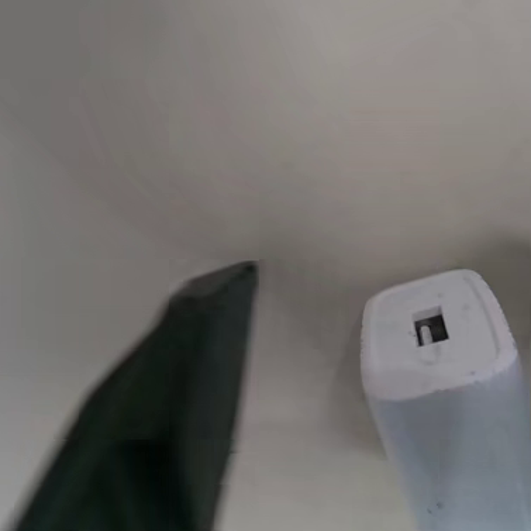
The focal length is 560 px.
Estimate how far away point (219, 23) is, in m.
0.09
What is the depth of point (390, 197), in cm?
9.7
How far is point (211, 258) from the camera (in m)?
0.10
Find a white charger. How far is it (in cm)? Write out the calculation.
Pixel: (441, 378)
Opposite edges: (386, 451), (528, 417)
Size in the image = √((528 − 386)² + (451 − 417)²) = 146 px
Physical size ≈ 2.3 cm
Depth = focal length × physical size ÷ size in the image = 560 × 2.3 ÷ 146 = 8.8 cm
